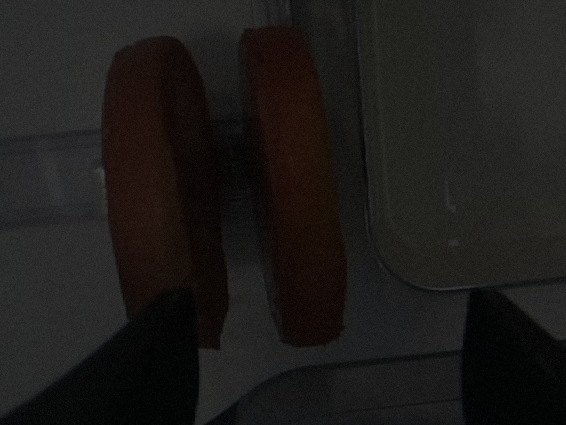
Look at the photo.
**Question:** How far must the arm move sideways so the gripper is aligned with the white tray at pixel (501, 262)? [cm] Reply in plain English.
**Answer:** 6.8 cm to the right.

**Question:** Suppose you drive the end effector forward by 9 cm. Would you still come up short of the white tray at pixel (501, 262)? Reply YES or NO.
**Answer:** YES

